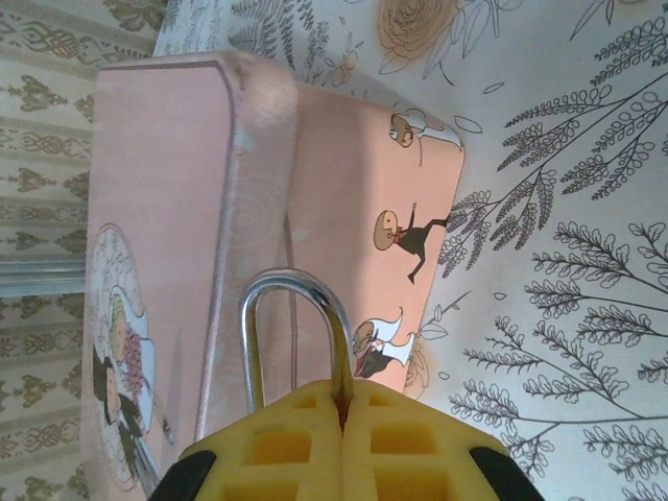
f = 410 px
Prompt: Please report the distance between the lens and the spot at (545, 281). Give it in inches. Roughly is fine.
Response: 5

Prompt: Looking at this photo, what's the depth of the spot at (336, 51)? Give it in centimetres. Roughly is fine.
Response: 19

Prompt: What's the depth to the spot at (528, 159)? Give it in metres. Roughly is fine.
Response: 0.12

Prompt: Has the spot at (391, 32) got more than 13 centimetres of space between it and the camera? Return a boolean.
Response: True

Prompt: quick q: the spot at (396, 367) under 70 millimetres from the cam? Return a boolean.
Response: False

